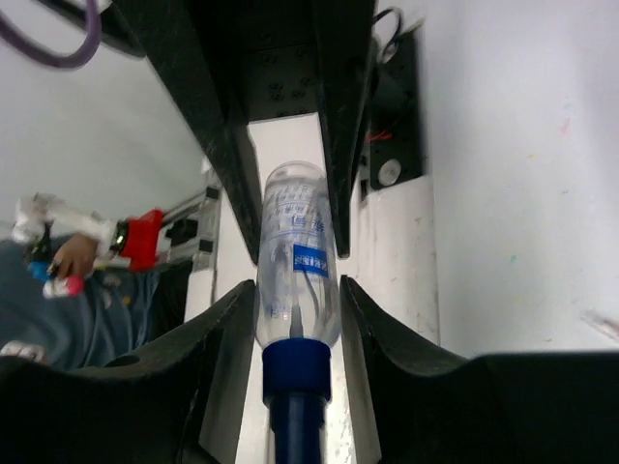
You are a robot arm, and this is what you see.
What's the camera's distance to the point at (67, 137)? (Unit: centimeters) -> 110 cm
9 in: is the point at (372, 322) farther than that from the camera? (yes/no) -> no
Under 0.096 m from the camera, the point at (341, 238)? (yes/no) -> no
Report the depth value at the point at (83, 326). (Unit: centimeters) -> 98 cm
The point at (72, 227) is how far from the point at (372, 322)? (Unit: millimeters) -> 1087 mm
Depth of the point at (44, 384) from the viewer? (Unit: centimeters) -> 4 cm
